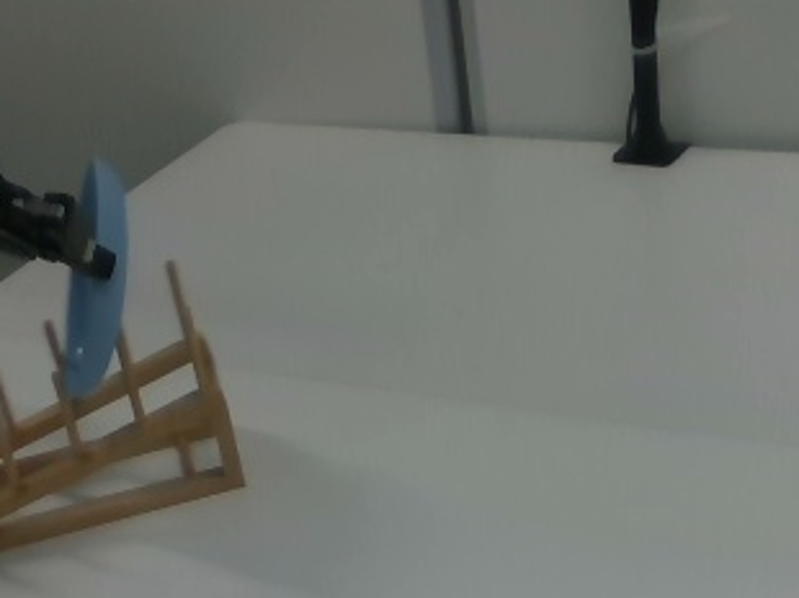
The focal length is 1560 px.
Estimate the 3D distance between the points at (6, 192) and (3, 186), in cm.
0.4
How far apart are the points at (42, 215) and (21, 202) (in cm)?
1.7
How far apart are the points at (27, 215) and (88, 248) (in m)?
0.078
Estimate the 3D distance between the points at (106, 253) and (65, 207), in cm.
8.6
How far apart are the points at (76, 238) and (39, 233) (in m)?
0.027
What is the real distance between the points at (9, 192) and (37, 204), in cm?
2.1
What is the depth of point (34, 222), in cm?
112.0
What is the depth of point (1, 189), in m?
1.091
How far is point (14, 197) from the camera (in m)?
1.101
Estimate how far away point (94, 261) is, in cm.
117.8
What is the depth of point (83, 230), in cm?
114.8
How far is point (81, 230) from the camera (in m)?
1.146
